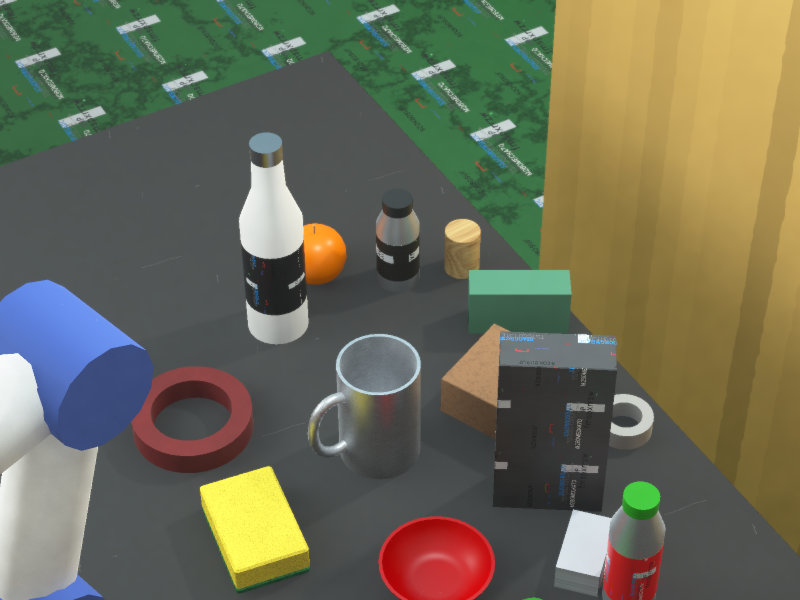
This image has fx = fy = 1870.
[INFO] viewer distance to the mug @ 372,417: 1.66 metres
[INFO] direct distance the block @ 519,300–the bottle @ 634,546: 0.35 metres
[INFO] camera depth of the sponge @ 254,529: 1.63 metres
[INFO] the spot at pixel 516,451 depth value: 1.64 metres
